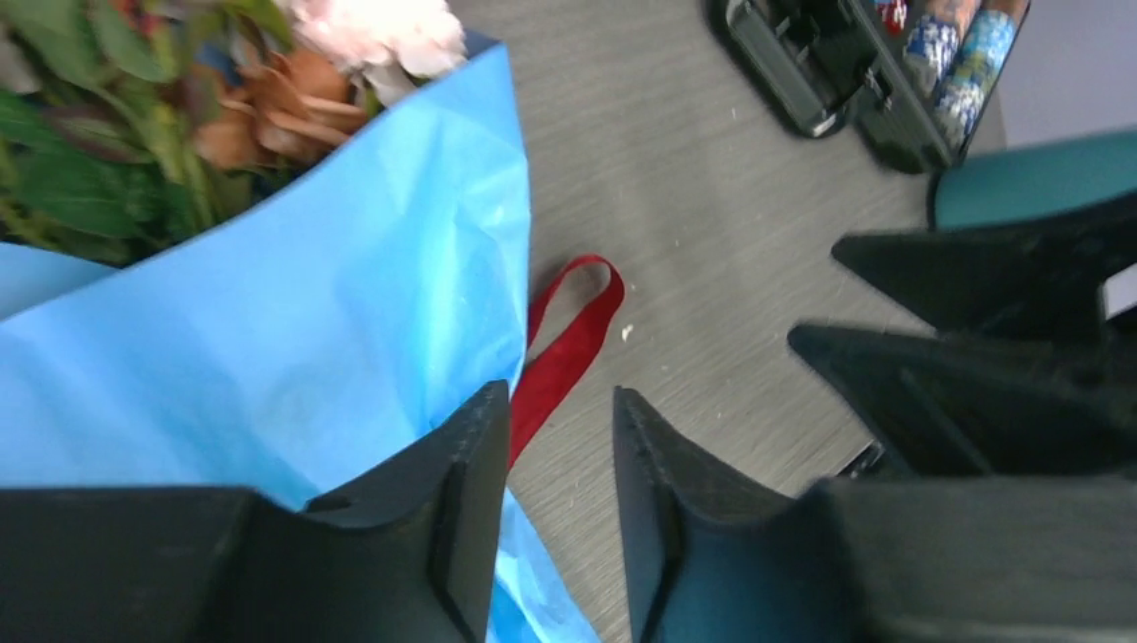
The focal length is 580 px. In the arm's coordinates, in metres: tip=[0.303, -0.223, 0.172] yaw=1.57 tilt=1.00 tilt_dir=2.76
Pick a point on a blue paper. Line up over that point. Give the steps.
Blue paper: at (250, 362)
Where the gripper would land: (435, 372)
Error right in the picture ≈ -0.068 m
Error up in the picture ≈ 0.007 m
Picture right, in the arm's axes = (cos(yaw), sin(yaw)) = (cos(1.57), sin(1.57)) = (0.001, 1.000)
Picture up, in the arm's axes = (-sin(yaw), cos(yaw)) = (-1.000, 0.001)
Move = error right × picture right + error up × picture up = -0.068 × (0.001, 1.000) + 0.007 × (-1.000, 0.001) = (-0.007, -0.068) m
New position = tip + move = (0.303, -0.223) + (-0.007, -0.068) = (0.296, -0.291) m
Distance to move = √((-0.007)² + (-0.068)²) = 0.068 m
Lined up already (within 0.02 m)? 0.068 ≥ 0.02, so no
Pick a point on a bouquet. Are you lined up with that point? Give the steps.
Bouquet: at (178, 103)
Where the gripper would land: (435, 372)
Error right in the picture ≈ -0.090 m
Error up in the picture ≈ 0.092 m
Picture right, in the arm's axes = (cos(yaw), sin(yaw)) = (cos(1.57), sin(1.57)) = (0.001, 1.000)
Picture up, in the arm's axes = (-sin(yaw), cos(yaw)) = (-1.000, 0.001)
Move = error right × picture right + error up × picture up = -0.090 × (0.001, 1.000) + 0.092 × (-1.000, 0.001) = (-0.092, -0.090) m
New position = tip + move = (0.303, -0.223) + (-0.092, -0.090) = (0.211, -0.313) m
Distance to move = √((-0.092)² + (-0.090)²) = 0.129 m
Lined up (within 0.02 m)? 0.129 ≥ 0.02, so no
